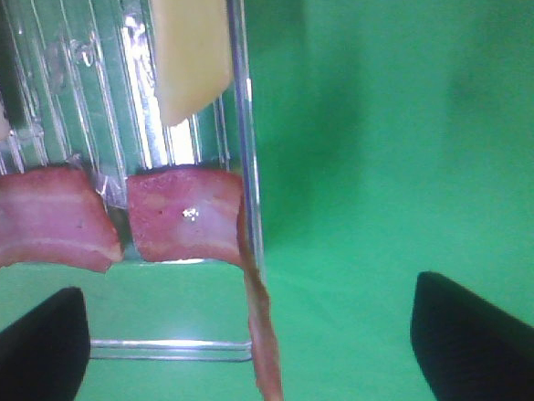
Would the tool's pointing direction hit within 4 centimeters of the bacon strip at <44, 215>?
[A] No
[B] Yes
A
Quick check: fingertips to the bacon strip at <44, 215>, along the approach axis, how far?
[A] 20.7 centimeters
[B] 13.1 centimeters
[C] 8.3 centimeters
C
